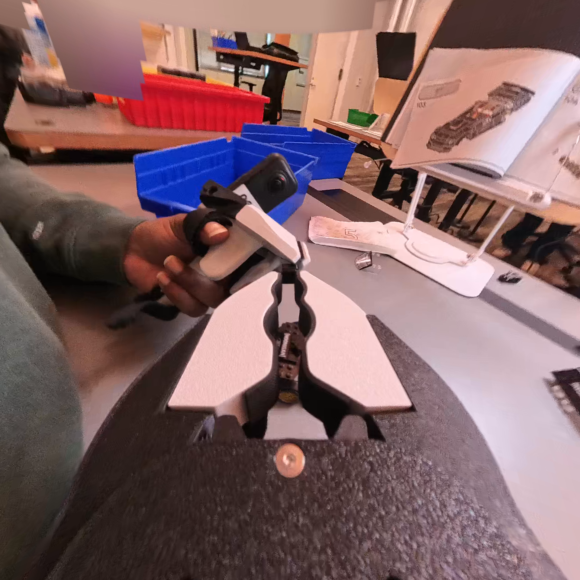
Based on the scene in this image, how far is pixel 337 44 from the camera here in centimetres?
441.9

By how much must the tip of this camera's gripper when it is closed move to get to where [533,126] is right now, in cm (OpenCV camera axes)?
(29.6, -19.1, 15.2)

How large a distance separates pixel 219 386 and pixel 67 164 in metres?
0.756

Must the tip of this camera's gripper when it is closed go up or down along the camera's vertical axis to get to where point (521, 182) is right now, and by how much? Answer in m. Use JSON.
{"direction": "up", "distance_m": 0.131}

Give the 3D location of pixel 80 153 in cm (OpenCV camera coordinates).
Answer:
(-50.3, -32.9, 58.4)

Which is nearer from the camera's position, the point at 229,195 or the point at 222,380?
the point at 222,380

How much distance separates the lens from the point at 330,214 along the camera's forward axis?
565mm

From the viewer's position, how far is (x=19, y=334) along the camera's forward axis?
0.142 m

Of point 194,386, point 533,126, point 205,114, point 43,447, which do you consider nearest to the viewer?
point 194,386

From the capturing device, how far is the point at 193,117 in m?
0.706

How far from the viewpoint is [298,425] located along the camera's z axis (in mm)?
209

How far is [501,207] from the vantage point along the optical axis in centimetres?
345.7

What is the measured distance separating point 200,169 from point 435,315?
0.499 meters

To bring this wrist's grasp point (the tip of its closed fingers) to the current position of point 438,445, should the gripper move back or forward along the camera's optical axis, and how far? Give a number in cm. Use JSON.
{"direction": "back", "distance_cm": 8.9}

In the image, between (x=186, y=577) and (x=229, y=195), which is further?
(x=229, y=195)

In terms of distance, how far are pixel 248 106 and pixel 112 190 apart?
1.708 ft

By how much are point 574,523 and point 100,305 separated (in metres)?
0.466

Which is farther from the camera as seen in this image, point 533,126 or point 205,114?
point 205,114

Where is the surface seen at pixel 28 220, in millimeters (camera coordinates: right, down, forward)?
(-255, -68, 237)

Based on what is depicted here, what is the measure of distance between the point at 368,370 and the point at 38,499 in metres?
0.198

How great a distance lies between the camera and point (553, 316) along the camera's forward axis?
39.1cm

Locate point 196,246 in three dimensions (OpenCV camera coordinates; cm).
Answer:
(-7.0, -3.2, 18.1)

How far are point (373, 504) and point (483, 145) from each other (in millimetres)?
410

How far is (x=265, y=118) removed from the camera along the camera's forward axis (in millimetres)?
3433

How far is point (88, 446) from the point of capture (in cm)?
17.6

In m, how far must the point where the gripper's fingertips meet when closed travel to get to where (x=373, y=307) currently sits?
0.232

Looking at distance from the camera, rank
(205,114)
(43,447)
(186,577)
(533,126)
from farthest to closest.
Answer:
1. (205,114)
2. (533,126)
3. (43,447)
4. (186,577)
